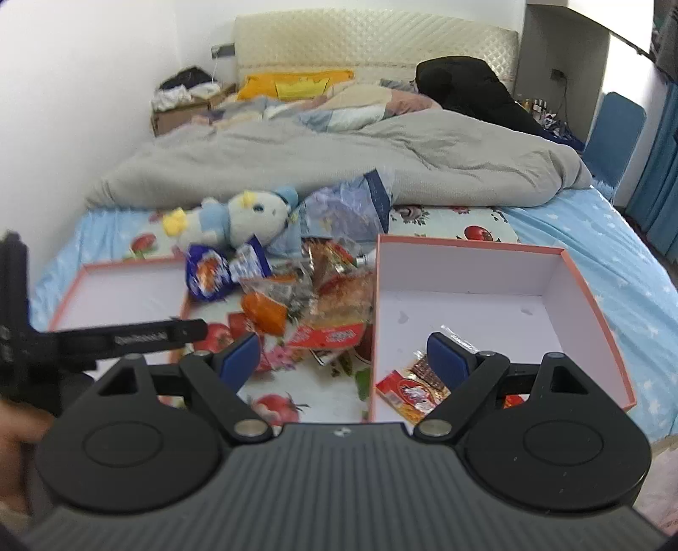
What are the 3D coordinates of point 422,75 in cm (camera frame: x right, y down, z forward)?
(34.4, -82.1, 117.1)

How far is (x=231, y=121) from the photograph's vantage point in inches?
42.48

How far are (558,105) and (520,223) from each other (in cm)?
167.2

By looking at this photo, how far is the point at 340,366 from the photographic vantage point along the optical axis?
43.1 cm

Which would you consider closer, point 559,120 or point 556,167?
point 556,167

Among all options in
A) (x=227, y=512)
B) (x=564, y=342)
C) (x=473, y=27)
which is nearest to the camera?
(x=227, y=512)

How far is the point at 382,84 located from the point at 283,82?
1.962 ft

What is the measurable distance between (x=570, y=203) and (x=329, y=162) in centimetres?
73.6

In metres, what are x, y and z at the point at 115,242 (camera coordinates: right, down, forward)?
(-0.566, -0.050, 0.627)

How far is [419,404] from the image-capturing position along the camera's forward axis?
0.377 meters

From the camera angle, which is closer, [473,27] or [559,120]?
[473,27]

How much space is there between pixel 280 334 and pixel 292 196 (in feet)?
0.996

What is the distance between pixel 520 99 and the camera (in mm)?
1670

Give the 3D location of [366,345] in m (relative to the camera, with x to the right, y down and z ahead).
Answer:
(0.033, 0.122, 0.457)

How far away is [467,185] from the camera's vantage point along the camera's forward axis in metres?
0.710

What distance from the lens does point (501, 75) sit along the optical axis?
62.25 inches

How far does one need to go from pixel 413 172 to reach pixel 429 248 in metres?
0.309

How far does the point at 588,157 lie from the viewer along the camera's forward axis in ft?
4.596

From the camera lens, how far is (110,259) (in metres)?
0.580

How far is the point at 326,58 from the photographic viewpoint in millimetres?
1608

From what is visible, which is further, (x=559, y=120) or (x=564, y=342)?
(x=559, y=120)

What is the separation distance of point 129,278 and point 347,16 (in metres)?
1.797

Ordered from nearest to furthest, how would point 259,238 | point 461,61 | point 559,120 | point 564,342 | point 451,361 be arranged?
point 451,361 < point 564,342 < point 259,238 < point 461,61 < point 559,120
